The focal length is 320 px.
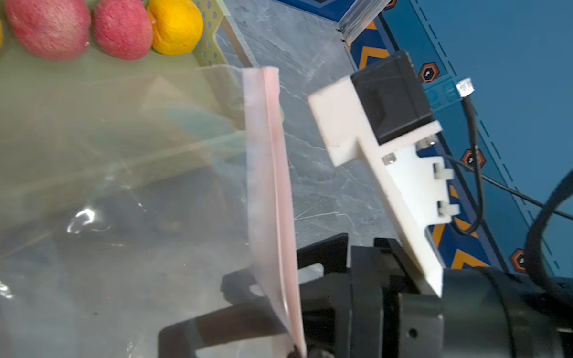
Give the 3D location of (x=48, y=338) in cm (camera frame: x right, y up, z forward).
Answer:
(-18.0, -11.4, 25.5)

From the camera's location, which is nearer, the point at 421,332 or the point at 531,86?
the point at 421,332

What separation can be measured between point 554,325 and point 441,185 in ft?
0.212

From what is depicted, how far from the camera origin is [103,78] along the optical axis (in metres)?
0.362

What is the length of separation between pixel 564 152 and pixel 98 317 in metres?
0.680

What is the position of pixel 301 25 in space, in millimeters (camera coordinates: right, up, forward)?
(32, 289, 653)

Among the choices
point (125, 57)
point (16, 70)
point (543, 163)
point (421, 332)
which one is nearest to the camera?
point (421, 332)

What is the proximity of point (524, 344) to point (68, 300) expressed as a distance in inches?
12.21

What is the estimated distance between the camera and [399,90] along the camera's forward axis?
127 millimetres

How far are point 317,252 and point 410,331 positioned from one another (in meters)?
0.089

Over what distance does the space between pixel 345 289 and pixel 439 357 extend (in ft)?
0.114

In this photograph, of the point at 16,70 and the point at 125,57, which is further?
the point at 125,57

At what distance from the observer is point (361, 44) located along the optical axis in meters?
0.801

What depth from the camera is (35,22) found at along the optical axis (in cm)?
29.7

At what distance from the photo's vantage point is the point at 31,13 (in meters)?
0.293

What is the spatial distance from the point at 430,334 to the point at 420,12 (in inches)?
28.95

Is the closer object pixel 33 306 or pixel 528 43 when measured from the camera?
pixel 33 306

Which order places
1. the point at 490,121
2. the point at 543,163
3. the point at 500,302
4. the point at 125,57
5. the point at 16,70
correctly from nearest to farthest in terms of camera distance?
the point at 500,302
the point at 16,70
the point at 125,57
the point at 543,163
the point at 490,121

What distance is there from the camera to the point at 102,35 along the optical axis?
13.78 inches

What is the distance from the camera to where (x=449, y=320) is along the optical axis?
122 mm

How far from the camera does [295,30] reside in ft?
2.082

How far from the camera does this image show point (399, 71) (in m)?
0.127

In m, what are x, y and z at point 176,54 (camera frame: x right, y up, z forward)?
(-0.136, 0.146, 0.417)
